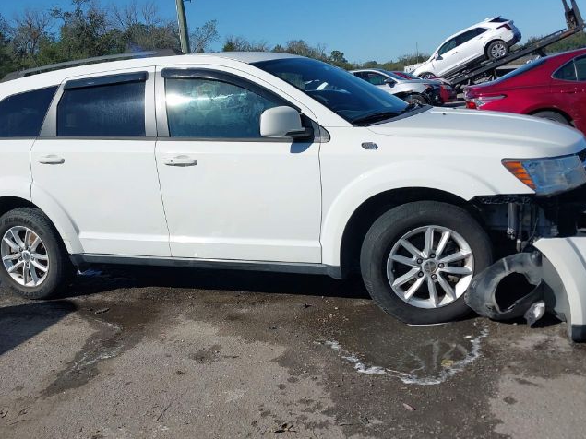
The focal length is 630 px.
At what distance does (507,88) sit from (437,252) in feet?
21.3

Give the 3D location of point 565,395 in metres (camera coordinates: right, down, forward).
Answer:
(1.37, 0.89, 3.28)

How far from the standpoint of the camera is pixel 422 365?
369 centimetres

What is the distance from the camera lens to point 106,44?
27.3 meters

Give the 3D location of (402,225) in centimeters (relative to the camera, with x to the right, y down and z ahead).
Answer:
(70, 4, 407)

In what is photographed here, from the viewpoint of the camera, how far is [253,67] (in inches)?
178

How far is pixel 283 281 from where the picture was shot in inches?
213

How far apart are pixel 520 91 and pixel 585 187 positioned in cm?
609

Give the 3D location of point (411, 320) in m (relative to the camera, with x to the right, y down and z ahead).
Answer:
(0.77, 0.66, 4.20)

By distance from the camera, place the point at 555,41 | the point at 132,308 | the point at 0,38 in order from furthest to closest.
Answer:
the point at 0,38, the point at 555,41, the point at 132,308

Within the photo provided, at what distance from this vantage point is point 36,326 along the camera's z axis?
4.82 metres

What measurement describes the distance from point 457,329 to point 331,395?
1110mm

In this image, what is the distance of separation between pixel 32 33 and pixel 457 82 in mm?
32317

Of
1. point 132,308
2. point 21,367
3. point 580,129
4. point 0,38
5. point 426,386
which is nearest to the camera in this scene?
point 426,386

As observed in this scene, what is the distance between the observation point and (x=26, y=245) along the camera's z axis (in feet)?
17.4

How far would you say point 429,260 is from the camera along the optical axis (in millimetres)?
4118

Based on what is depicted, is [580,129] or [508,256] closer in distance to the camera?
[508,256]

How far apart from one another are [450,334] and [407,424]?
110cm

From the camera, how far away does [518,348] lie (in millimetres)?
3827

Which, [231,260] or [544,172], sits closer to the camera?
[544,172]

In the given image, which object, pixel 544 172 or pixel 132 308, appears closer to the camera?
pixel 544 172

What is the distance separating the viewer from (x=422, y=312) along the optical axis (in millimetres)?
4173

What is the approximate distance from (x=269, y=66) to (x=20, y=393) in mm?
2788
